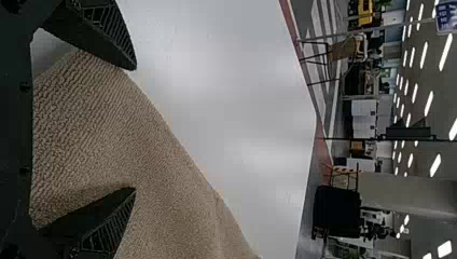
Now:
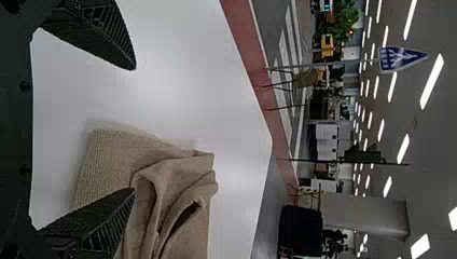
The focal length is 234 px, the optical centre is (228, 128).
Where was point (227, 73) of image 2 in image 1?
[267, 28]
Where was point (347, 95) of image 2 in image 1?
[387, 67]
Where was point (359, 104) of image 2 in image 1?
[401, 76]
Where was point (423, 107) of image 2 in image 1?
out of view
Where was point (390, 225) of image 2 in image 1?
[436, 206]
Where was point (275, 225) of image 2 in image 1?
[309, 205]
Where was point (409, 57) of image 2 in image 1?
out of view
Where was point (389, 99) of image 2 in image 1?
[441, 68]
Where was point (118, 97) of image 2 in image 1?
hidden
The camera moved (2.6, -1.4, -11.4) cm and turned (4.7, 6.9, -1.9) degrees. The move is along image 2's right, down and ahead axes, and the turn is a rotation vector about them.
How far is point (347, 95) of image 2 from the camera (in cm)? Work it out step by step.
In image 1: (387, 67)
Lens distortion: small
With the camera's turn undone = (387, 67) rotated by (-4.7, -6.9, 1.9) degrees = (348, 95)
Disparity in x = 348 - 347 = 1 px, too small to triangulate
Depth ≈ 833.2 cm
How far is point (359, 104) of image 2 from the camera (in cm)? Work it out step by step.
In image 1: (401, 76)
Lens distortion: small
With the camera's turn undone = (401, 76) rotated by (-4.7, -6.9, 1.9) degrees = (360, 104)
Disparity in x = 360 - 359 = 1 px, too small to triangulate
Depth ≈ 826.7 cm
